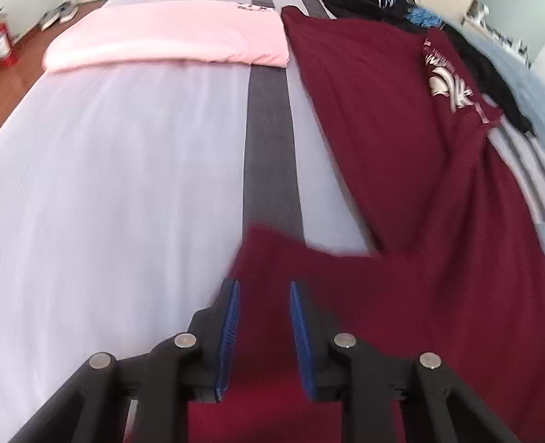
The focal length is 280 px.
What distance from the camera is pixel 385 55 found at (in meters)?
0.393

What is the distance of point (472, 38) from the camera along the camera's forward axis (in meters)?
0.763

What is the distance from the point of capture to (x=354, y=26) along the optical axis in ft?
1.397

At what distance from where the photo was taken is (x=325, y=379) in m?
0.072

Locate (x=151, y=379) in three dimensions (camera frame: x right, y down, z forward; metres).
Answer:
(-0.033, 0.044, 0.064)

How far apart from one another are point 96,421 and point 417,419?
0.084m

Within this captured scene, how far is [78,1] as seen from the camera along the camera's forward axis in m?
1.302

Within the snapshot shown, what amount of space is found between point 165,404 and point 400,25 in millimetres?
772

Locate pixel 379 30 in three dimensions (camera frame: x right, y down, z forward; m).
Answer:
(0.216, -0.372, 0.431)

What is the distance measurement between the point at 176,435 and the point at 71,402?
0.036 m

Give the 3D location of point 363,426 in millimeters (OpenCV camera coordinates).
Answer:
(21, 48, 50)

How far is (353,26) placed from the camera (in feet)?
1.396

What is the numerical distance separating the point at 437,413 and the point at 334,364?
0.036 m

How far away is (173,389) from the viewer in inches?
2.43

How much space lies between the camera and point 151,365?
0.225 feet

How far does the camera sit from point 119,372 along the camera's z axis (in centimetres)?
6.8

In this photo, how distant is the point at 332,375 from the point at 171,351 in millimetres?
49
